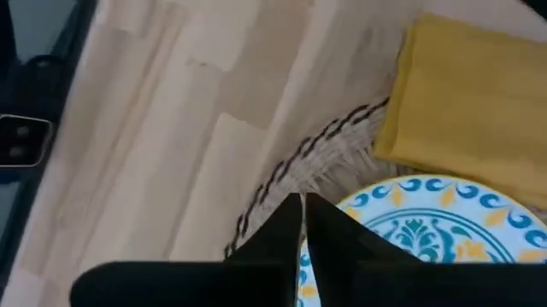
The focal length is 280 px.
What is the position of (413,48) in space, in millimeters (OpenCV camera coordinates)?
(106, -83, 213)

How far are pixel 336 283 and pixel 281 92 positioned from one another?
0.184 m

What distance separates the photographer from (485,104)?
201 millimetres

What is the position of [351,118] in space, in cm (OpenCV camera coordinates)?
(6.1, -3.0, 22.5)

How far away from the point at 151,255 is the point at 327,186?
0.168 meters

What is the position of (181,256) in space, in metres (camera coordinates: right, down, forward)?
(-0.084, 0.089, 0.244)

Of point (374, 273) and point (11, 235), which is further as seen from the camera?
point (11, 235)

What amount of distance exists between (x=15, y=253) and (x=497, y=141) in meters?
0.425

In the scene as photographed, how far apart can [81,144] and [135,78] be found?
0.262ft

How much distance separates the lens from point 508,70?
0.202 meters

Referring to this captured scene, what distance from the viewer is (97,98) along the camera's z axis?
251mm

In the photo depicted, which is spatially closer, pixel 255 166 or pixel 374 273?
pixel 374 273

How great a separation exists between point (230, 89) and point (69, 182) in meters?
0.173

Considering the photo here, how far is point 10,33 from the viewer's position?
237 mm

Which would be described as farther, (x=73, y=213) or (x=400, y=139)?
(x=73, y=213)

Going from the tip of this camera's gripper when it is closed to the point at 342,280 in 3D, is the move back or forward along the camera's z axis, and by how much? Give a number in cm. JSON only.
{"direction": "back", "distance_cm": 4.5}

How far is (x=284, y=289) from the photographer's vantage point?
36 mm

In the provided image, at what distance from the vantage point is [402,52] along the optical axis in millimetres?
217

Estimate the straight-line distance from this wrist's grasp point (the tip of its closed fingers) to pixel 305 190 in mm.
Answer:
121

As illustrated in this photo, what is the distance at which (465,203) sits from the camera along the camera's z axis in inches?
7.90

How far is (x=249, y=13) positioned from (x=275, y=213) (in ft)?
0.678

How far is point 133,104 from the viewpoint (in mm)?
248

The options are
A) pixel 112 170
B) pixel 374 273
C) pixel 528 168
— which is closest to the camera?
pixel 374 273

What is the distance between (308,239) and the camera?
0.315ft

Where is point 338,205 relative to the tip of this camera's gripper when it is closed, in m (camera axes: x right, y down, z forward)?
(0.036, 0.019, 0.098)

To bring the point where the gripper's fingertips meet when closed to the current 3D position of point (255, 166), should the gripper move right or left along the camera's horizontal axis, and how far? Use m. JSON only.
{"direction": "left", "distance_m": 0.029}

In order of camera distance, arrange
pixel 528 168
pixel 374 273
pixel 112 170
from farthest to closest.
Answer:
pixel 112 170 → pixel 528 168 → pixel 374 273
